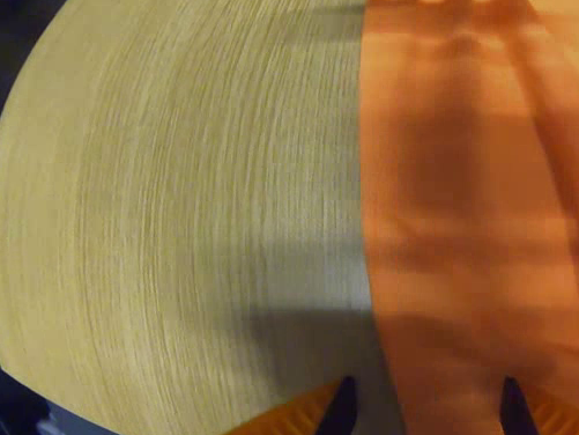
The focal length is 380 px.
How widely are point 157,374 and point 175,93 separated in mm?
173

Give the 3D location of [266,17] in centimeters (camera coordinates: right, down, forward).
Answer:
(-2.4, -12.3, 18.1)

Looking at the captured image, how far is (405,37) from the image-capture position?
0.489 feet

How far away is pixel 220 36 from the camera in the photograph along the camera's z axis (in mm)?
188

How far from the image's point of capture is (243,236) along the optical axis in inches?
6.59

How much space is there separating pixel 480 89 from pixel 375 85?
0.151 feet

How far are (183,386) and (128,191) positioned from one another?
0.123 metres

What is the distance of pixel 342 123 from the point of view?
6.12 inches

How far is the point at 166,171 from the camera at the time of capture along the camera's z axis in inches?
7.45

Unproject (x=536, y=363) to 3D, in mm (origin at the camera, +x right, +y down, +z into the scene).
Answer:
(94, 68, 112)

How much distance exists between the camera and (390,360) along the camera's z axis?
0.139 m

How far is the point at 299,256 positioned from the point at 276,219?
2.1 cm

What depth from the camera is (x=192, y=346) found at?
6.95 inches

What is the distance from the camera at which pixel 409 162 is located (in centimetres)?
14.2

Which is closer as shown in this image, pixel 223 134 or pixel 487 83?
pixel 487 83

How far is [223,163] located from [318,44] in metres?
0.079

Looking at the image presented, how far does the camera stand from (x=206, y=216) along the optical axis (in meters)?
0.176

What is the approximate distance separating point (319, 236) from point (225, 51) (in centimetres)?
12.6

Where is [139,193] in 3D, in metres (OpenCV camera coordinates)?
(-0.087, -0.015, 0.197)

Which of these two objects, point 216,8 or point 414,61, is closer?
point 414,61

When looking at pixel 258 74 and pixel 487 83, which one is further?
pixel 258 74
